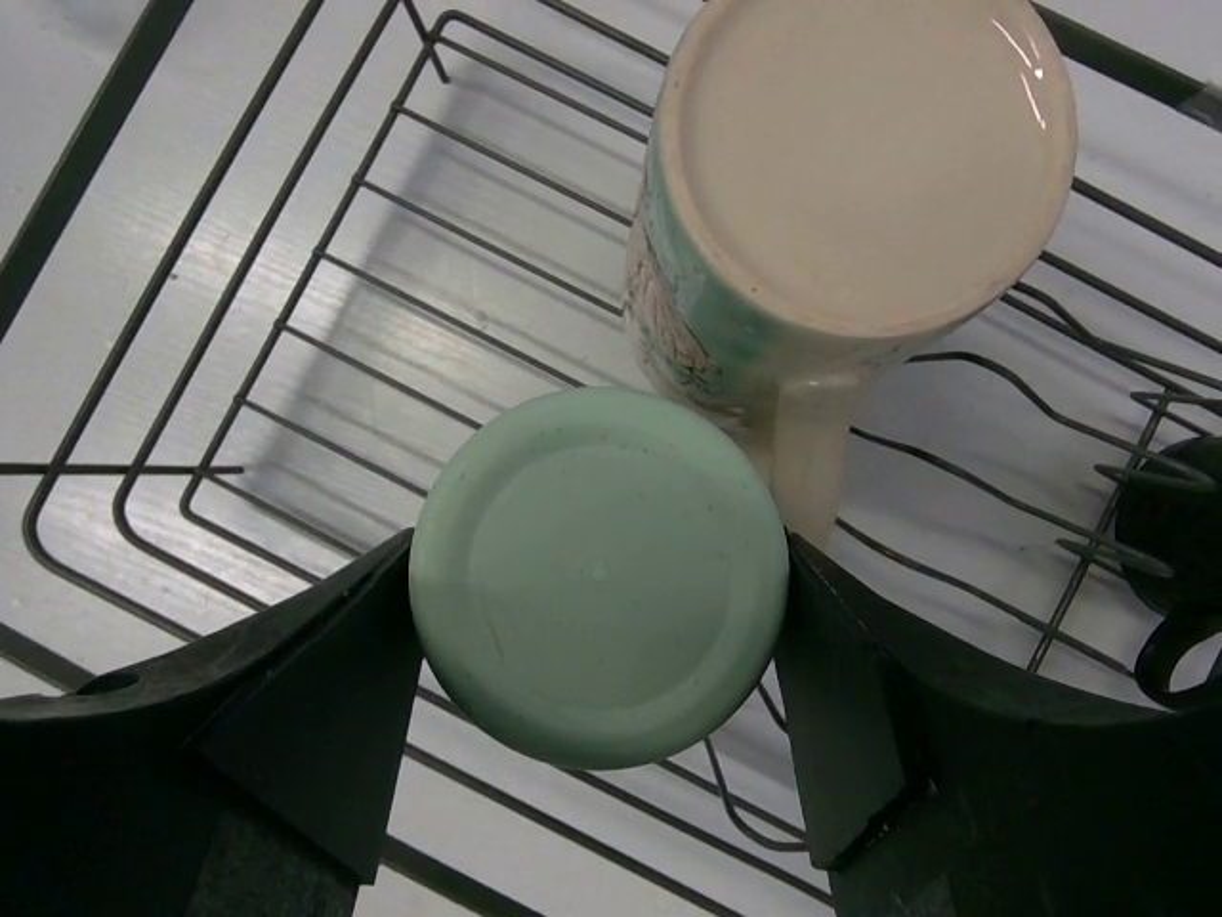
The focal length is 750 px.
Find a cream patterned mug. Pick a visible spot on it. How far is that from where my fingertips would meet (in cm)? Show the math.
Where the fingertips would meet: at (598, 548), depth ≈ 14.9 cm
Cream patterned mug: at (860, 161), depth ≈ 13.2 cm
Forward = object depth - fingertip depth = 13.2 - 14.9 = -1.7 cm
Right of the fingertips ≈ 4.7 cm
Down from the fingertips ≈ -7.0 cm
Distance = √(forward² + right² + down²) = √((-1.7)² + 4.7² + (-7.0)²) = 8.6 cm
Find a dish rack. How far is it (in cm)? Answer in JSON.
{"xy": [417, 281], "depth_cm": 29.4}
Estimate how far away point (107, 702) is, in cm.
6.7
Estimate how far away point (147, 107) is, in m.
0.295
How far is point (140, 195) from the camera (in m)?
0.294
